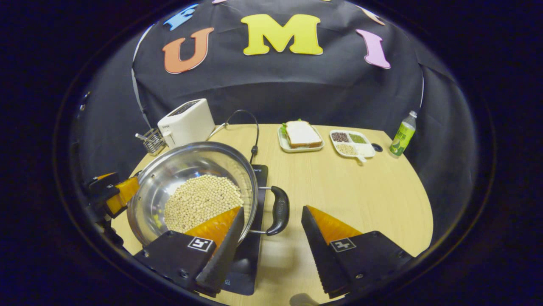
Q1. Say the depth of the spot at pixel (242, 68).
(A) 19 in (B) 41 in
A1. A

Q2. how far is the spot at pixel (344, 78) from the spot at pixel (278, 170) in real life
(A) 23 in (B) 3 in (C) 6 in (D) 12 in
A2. A

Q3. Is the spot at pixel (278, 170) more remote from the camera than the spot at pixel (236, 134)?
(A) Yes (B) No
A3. B

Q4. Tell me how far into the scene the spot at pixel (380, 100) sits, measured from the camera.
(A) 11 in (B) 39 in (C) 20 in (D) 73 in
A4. C

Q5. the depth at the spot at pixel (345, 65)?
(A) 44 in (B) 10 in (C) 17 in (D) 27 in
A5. C

